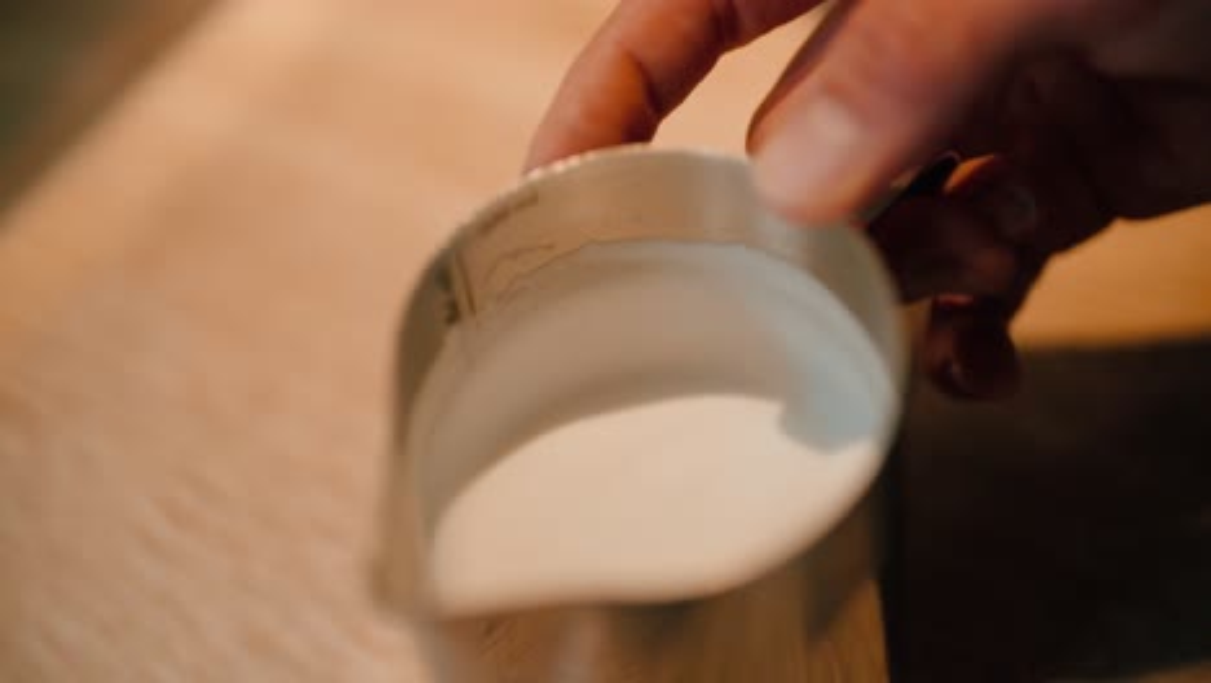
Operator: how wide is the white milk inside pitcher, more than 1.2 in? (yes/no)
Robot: yes
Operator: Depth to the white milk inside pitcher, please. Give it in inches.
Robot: 10.3 in
